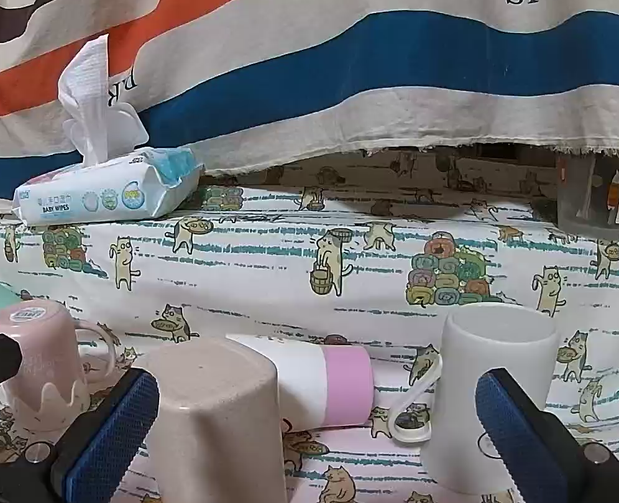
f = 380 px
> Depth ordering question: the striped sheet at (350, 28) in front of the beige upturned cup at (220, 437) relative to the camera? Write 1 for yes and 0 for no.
0
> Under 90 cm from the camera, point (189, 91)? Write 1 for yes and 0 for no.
1
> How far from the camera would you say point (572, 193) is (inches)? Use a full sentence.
From where the picture was taken, point (572, 193) is about 11.5 in away.
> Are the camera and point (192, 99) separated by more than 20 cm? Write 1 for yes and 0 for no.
1
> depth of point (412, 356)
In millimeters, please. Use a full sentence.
Seen from the camera, point (412, 356) lies at a depth of 323 mm.
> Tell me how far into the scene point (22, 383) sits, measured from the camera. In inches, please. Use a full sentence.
In camera coordinates, point (22, 383) has a depth of 8.7 in.
